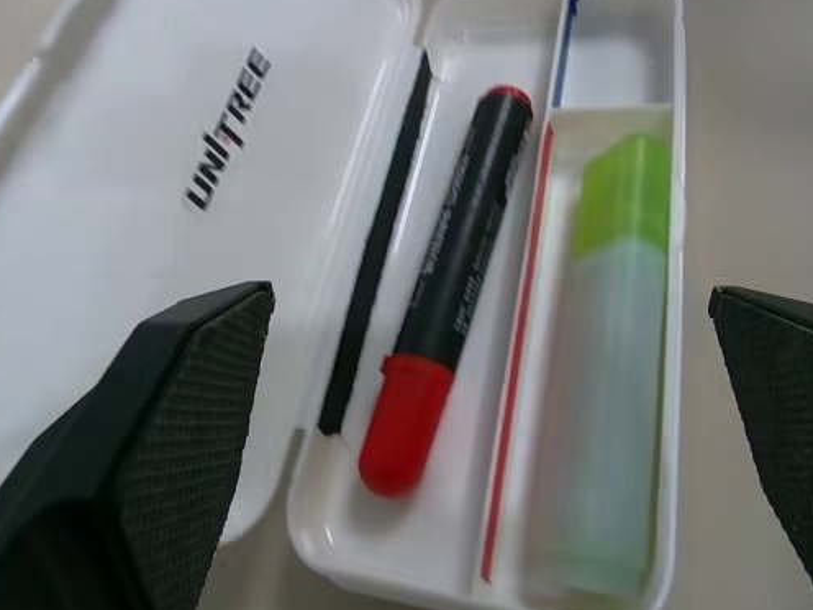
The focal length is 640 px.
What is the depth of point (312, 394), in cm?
14.8
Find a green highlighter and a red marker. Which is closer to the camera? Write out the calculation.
Green highlighter: at (592, 546), depth: about 11.9 cm
Red marker: at (422, 366), depth: about 14.5 cm
Depths: 11.9 < 14.5
Closer to the camera: green highlighter
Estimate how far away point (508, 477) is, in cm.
14.0
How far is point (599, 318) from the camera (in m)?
0.14
